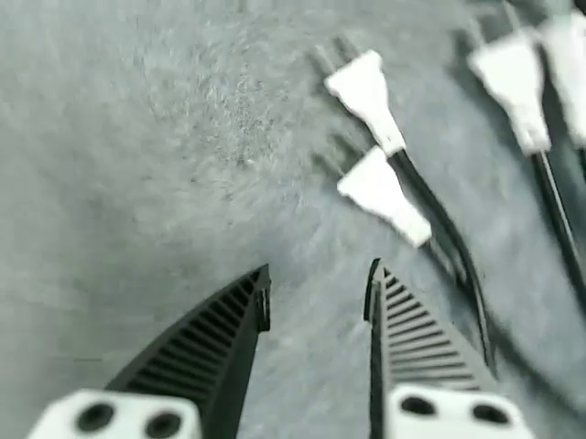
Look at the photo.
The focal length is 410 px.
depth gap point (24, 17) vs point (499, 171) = 2.7 in.
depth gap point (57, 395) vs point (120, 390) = 5.6 in.
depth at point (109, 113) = 8.4 in.
